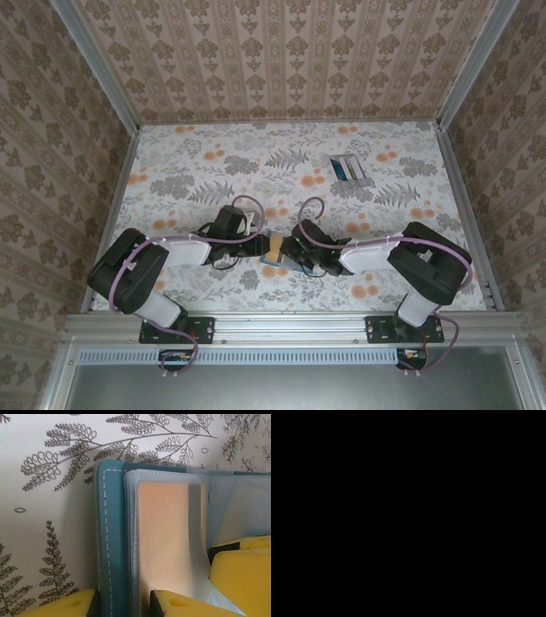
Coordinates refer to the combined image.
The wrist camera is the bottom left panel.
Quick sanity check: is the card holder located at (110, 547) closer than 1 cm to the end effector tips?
no

